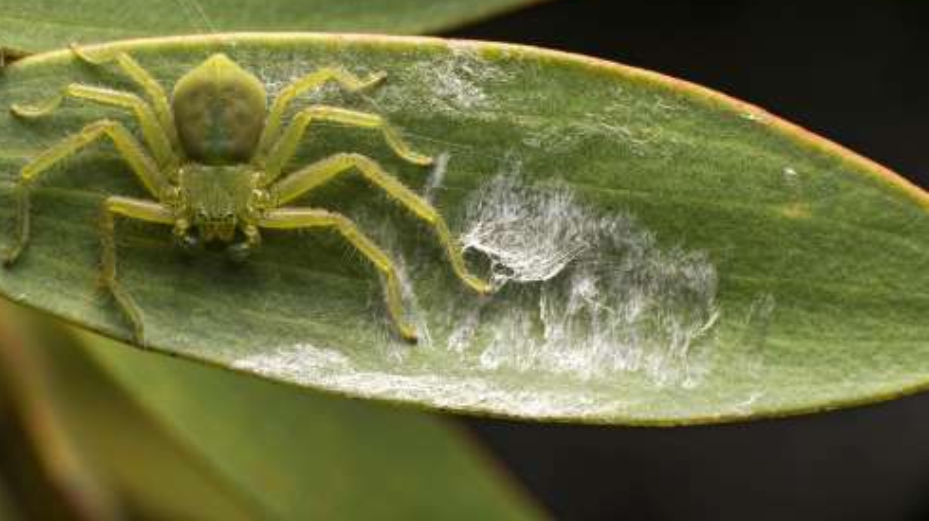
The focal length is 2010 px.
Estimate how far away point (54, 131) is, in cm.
10.1
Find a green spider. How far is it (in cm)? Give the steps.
Position in the image: (228, 165)
Opposite edges: (12, 108), (440, 215)
Apparent size = √((440 − 12)² + (215 − 108)²) = 441 px
Actual size ≈ 2.4 cm
Depth = focal length × actual size ÷ apparent size = 2010 × 2.4 ÷ 441 = 10.9 cm
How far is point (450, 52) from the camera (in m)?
0.095
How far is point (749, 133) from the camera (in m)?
0.094
